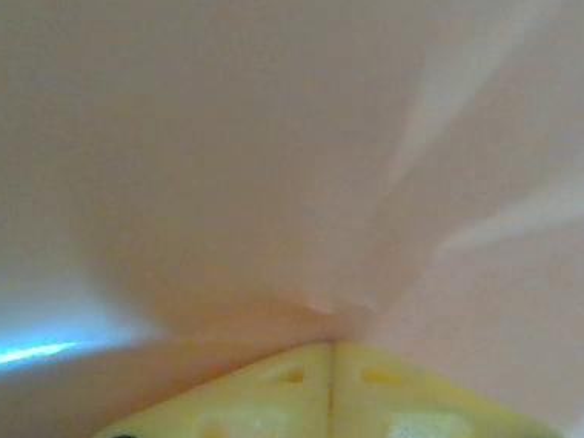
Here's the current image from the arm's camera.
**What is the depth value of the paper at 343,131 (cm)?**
7.3

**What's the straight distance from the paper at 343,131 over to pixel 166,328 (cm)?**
3.2

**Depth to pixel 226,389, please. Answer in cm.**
7.7

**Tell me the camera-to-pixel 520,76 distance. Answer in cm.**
8.4

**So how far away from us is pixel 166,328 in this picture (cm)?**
7.5

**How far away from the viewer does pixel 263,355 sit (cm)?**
8.6

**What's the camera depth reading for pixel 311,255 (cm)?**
8.1

